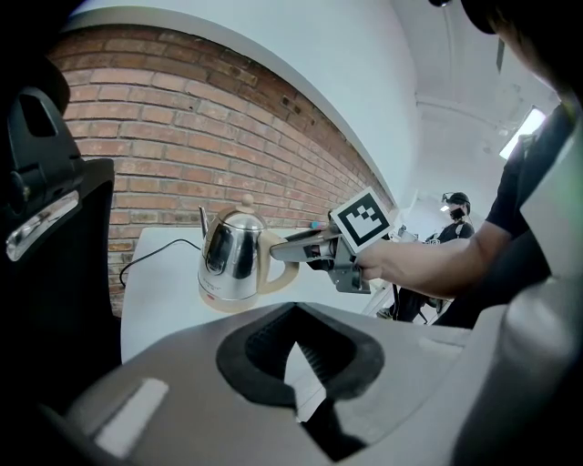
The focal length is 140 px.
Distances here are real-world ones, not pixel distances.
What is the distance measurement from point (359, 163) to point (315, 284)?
112.9cm

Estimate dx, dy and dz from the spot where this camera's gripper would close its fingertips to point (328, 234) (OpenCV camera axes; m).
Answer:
(0.043, -0.051, 0.095)

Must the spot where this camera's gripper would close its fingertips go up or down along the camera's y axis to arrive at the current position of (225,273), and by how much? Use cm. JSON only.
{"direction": "down", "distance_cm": 2.3}

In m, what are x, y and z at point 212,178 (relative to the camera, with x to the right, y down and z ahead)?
(-0.323, -0.213, 0.471)

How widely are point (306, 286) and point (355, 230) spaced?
1.082 ft

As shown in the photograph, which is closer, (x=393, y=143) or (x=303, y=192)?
(x=303, y=192)

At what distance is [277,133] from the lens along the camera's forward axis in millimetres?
541

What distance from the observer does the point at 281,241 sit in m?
0.251

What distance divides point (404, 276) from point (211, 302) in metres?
0.376

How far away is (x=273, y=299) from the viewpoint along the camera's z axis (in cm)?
34.7

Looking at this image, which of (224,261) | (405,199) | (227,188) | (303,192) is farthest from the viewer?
(405,199)

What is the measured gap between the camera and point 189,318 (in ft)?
0.691

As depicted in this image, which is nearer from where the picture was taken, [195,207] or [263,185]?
[195,207]

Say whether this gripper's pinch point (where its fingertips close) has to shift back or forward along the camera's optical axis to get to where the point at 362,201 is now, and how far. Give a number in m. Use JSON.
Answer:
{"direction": "forward", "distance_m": 0.054}

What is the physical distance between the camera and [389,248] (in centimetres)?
19.2

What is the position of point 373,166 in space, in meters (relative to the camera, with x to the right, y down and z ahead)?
(0.712, -0.615, 1.086)

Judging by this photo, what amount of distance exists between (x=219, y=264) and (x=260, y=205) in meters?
0.484

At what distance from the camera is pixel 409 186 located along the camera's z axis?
8.127 ft

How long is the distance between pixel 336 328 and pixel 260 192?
25.74 inches

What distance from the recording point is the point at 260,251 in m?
0.252

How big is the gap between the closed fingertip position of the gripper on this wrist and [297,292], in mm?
321

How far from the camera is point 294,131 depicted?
1.924 ft

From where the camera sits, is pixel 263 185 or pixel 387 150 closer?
pixel 263 185

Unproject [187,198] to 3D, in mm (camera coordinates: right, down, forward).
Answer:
(-413, -131, 439)

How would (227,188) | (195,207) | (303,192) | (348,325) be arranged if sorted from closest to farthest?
(348,325), (195,207), (227,188), (303,192)

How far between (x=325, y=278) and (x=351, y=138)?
868mm

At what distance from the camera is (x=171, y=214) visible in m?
0.421
